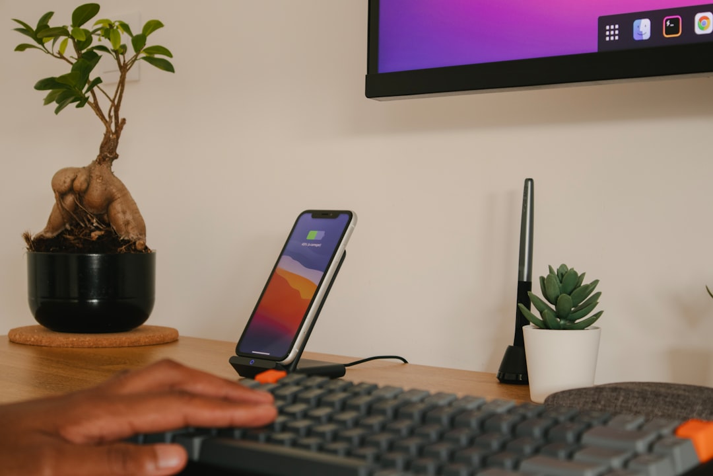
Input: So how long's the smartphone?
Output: approx. 14.8 centimeters
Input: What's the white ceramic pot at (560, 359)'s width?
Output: approx. 6.3 centimeters
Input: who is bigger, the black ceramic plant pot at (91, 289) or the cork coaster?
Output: the cork coaster
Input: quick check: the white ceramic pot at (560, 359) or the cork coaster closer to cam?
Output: the white ceramic pot
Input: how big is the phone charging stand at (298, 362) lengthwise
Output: approx. 13.7 centimeters
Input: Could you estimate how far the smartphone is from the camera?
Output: approx. 104.3 centimeters
